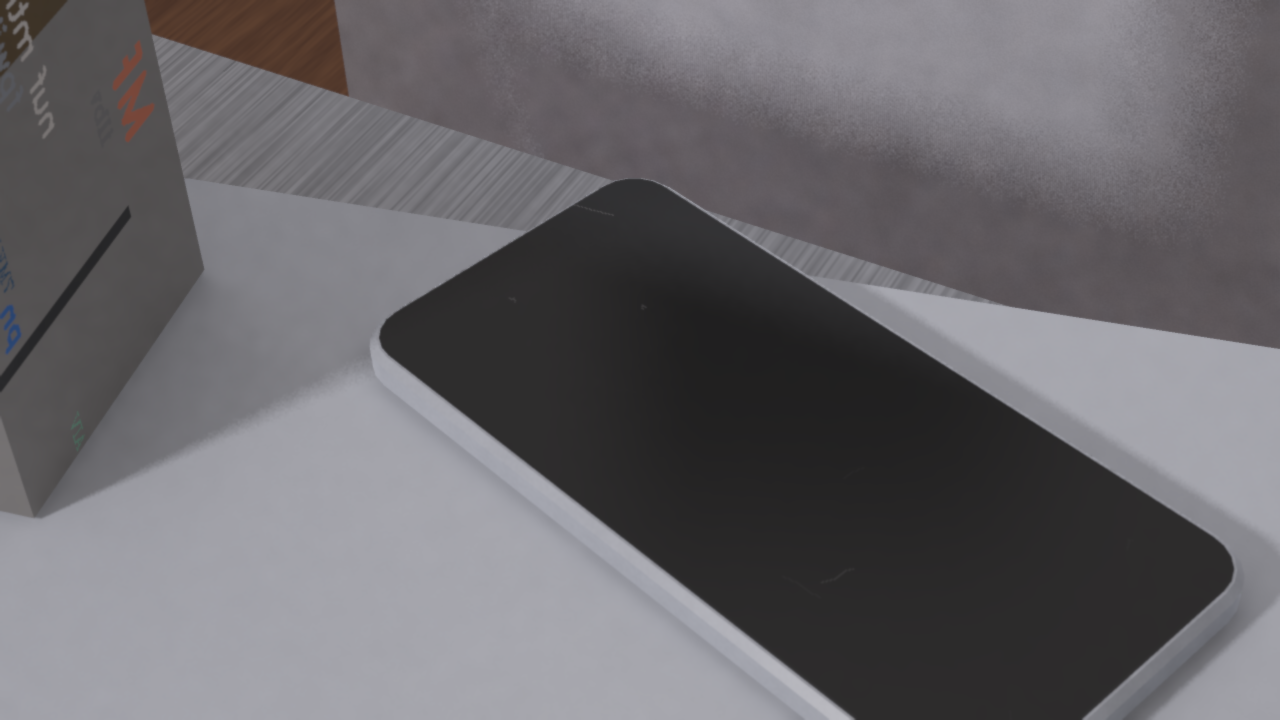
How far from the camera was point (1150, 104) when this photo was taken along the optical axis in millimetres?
764

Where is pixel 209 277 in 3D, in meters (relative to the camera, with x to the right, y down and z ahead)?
(-0.088, -0.017, 0.437)

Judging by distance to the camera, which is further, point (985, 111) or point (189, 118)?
point (985, 111)

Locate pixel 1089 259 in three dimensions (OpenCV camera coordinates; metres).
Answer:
(0.174, -0.039, 0.823)

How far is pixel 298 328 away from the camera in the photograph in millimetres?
424

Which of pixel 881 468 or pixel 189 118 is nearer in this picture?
pixel 881 468

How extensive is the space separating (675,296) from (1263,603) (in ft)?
0.409

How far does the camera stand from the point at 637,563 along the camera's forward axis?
36.7 cm

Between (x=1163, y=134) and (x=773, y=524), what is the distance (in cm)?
44.5

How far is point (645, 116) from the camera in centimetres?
89.1

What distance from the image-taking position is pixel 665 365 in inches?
15.80

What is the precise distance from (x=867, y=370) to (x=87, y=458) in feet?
0.484

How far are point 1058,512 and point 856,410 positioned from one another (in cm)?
4.2

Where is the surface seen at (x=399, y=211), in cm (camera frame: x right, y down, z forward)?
(-5.1, -3.1, 45.0)

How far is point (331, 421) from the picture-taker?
0.405 metres

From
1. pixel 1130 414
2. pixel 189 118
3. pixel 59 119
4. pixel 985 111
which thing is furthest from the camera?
pixel 985 111

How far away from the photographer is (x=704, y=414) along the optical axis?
39.2cm

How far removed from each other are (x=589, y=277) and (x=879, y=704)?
0.117 meters

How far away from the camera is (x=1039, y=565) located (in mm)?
362

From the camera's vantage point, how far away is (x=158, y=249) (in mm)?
416

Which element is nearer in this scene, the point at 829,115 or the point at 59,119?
the point at 59,119

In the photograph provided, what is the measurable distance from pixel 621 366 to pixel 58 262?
0.104 m

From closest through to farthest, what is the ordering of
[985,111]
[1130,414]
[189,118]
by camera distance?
[1130,414] < [189,118] < [985,111]
